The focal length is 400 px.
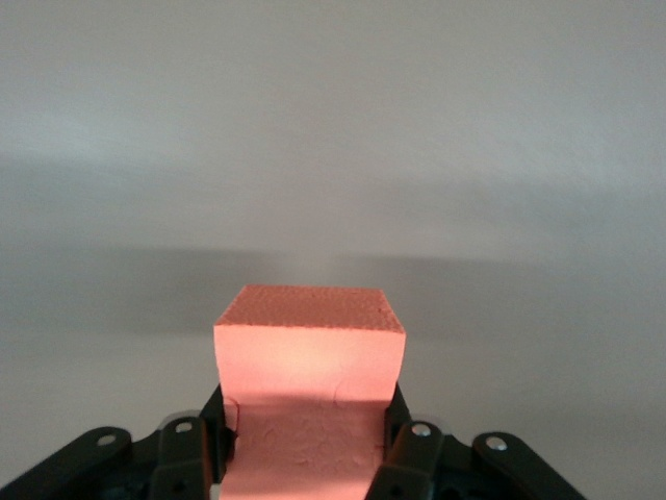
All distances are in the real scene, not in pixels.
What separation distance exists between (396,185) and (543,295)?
0.15 metres

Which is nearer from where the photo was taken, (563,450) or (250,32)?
(250,32)

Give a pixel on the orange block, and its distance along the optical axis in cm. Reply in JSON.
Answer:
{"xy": [309, 354], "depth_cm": 12.3}

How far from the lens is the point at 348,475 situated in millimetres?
133

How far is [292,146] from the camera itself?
0.29m

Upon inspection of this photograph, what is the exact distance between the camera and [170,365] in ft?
1.03

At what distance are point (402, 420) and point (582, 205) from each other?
0.863 ft

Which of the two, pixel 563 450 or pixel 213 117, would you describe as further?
pixel 563 450

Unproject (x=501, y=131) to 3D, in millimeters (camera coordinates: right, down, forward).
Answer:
(120, -89, 291)

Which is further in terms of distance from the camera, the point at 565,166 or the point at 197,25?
the point at 565,166

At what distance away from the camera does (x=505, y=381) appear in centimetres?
33.1

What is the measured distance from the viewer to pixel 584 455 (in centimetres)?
34.9

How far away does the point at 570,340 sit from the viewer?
1.074ft

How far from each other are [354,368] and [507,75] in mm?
254

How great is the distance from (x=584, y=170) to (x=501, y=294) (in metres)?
0.11

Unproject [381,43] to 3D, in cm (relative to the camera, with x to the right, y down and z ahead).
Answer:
(3.1, -14.5, 27.5)

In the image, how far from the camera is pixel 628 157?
11.81 inches

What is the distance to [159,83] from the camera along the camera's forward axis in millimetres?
273
